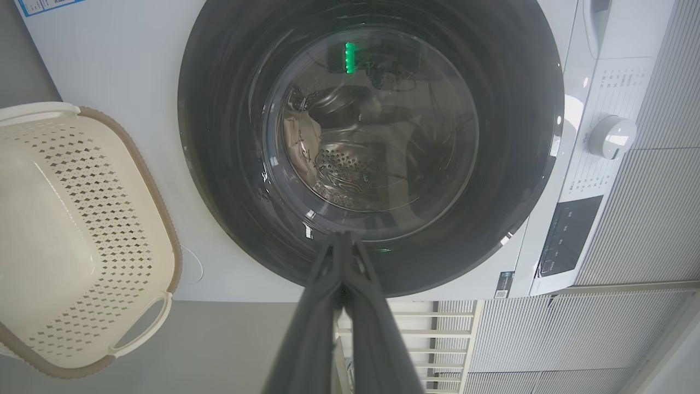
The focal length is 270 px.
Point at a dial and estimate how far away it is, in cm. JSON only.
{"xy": [613, 134], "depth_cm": 33.8}
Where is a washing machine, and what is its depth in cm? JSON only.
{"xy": [414, 123], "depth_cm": 37.7}
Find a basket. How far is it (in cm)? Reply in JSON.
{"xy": [91, 261], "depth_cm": 43.3}
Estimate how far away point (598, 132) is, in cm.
34.4
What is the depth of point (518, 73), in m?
0.296
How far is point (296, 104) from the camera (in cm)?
37.4
